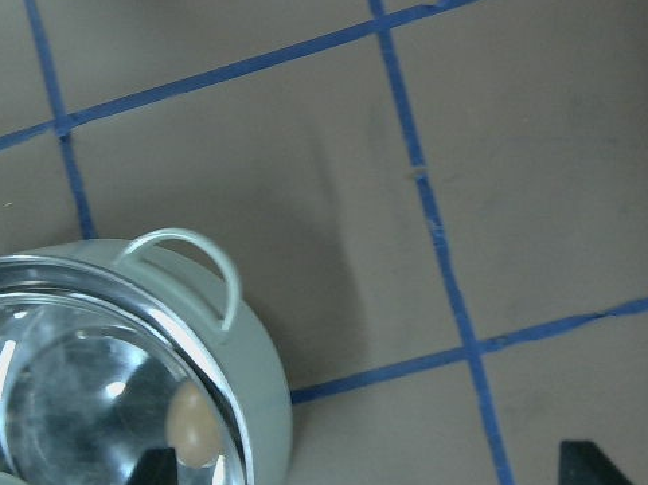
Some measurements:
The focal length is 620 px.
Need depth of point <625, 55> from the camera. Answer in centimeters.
41.7 centimeters

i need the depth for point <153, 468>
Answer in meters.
0.134 meters

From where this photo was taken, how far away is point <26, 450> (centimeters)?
40.7 centimeters

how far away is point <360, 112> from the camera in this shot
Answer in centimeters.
43.3 centimeters

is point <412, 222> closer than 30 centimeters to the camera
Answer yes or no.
No

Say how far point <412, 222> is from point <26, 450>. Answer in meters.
0.297 meters

